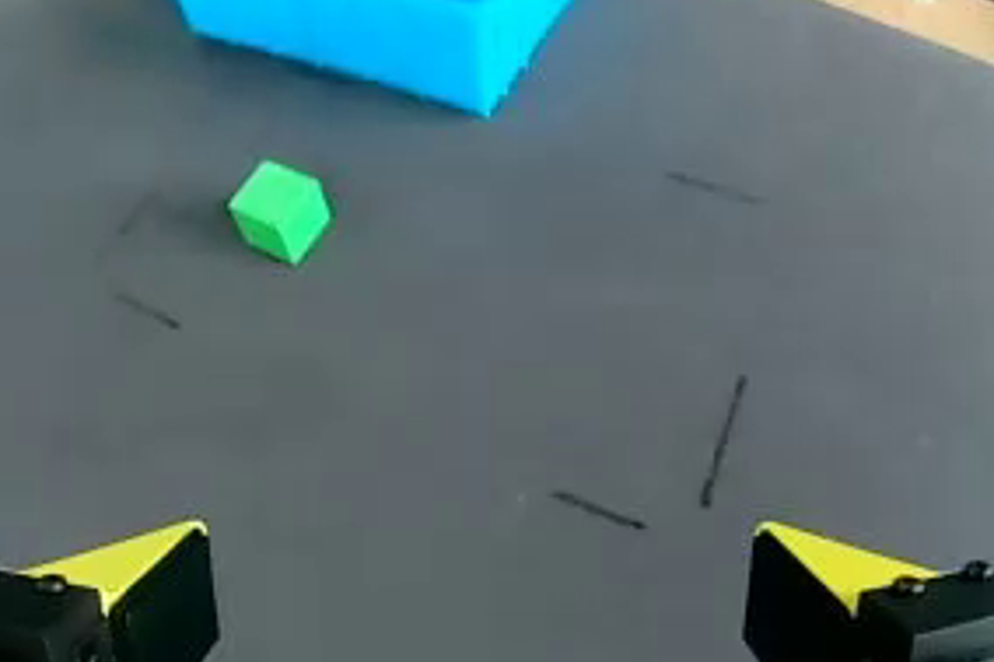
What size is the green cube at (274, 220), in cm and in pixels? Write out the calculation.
Actual span ≈ 4.3 cm
Opposite edges: (254, 251), (307, 172)
Span in pixels = √((307 − 254)² + (251 − 172)²) = 95 px
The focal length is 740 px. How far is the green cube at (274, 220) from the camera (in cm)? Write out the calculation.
Depth = focal length × actual span ÷ span in pixels = 740 × 4.3 ÷ 95 = 33.5 cm
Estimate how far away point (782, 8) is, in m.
0.413
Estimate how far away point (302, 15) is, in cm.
36.8
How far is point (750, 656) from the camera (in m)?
0.231
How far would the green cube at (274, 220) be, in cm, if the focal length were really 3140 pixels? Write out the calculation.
Depth = focal length × actual span ÷ span in pixels = 3140 × 4.3 ÷ 95 = 142.1 cm
